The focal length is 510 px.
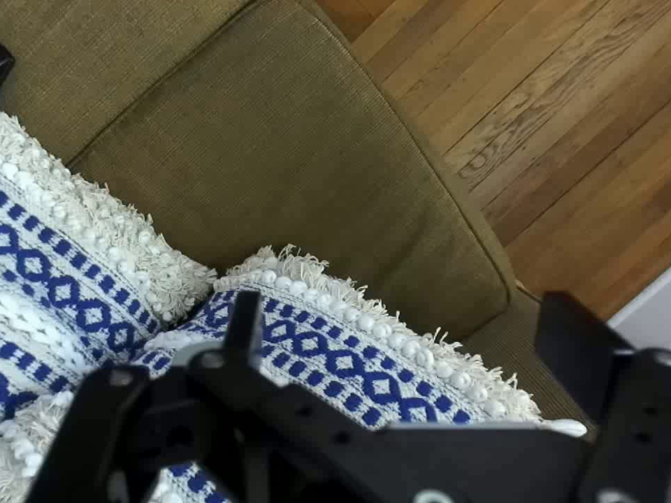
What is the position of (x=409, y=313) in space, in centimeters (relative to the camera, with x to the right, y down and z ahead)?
(10.4, 8.8, 74.1)

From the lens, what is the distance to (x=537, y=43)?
148.6 centimetres

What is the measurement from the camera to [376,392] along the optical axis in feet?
1.821

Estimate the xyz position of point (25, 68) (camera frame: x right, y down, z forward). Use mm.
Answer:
(-373, -220, 593)

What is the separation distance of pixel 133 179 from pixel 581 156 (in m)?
1.375

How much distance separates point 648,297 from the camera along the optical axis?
1.689 meters

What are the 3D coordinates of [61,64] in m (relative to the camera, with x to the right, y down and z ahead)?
(-0.330, -0.226, 0.597)

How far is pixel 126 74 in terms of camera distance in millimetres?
612

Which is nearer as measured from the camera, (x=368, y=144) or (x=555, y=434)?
(x=555, y=434)

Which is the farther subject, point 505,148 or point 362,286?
point 505,148

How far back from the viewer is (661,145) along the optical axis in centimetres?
159.7

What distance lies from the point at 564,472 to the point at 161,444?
8.0 centimetres

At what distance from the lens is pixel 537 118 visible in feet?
5.044

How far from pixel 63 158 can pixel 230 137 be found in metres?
0.210

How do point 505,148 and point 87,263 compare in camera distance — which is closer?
point 87,263

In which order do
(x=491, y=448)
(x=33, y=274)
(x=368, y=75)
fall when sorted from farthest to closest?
(x=368, y=75)
(x=33, y=274)
(x=491, y=448)

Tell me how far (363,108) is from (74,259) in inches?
15.52

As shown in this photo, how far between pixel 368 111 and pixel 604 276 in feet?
4.373

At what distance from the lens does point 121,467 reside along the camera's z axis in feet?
0.280

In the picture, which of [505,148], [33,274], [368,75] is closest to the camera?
[33,274]

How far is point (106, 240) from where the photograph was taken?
1.924ft

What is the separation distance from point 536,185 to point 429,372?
3.805 ft

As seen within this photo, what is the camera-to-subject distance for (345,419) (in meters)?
0.090
